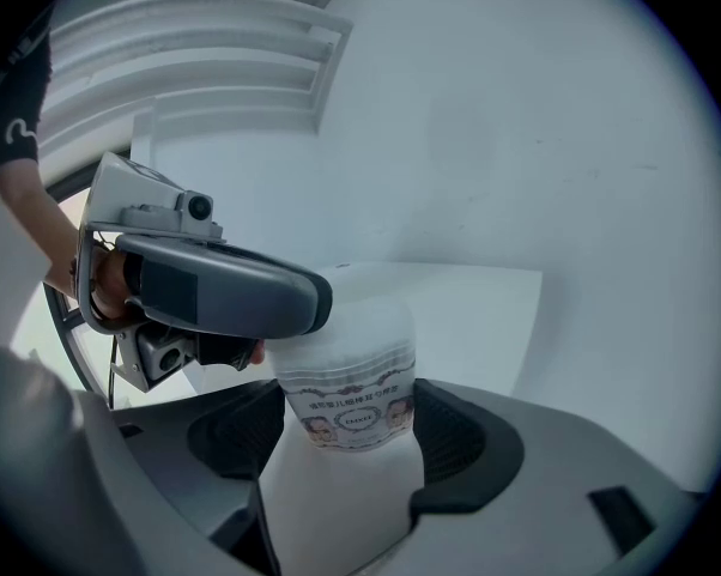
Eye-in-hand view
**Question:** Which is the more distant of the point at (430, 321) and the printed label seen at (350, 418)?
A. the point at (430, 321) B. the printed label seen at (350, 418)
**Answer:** A

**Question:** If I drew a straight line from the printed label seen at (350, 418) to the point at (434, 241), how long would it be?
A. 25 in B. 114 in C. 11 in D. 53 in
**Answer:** A

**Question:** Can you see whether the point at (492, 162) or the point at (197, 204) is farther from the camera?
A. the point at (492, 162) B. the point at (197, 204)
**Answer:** A

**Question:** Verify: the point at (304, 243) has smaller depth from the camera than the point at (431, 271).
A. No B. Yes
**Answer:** A

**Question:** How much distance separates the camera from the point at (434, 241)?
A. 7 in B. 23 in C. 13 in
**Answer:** B

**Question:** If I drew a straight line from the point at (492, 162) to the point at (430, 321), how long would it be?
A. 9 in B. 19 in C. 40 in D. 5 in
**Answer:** B

